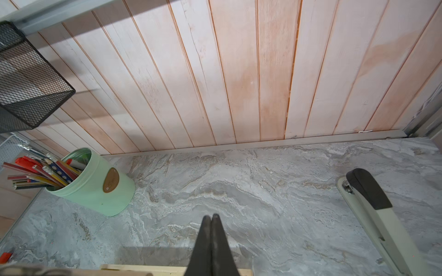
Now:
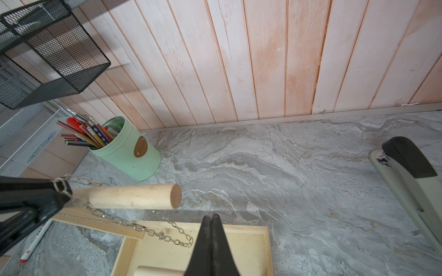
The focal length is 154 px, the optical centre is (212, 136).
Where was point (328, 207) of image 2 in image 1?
[304, 238]
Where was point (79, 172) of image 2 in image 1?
[36, 207]
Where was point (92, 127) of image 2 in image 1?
[50, 165]
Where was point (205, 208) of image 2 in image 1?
[183, 246]
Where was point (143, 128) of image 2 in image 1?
[116, 152]
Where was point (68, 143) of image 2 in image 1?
[17, 186]
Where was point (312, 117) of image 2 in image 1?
[285, 142]
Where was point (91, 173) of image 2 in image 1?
[51, 208]
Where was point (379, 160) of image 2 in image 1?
[345, 187]
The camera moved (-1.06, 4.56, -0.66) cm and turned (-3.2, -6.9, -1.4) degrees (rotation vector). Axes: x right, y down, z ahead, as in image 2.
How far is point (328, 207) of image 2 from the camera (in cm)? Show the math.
In image 1: (304, 238)
Lens distortion: small, but non-square pixels can throw off triangulation
Estimated depth ~ 27.9 cm
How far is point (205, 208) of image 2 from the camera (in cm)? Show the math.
In image 1: (183, 246)
Lens distortion: small, but non-square pixels can throw off triangulation
Estimated depth ~ 35.6 cm
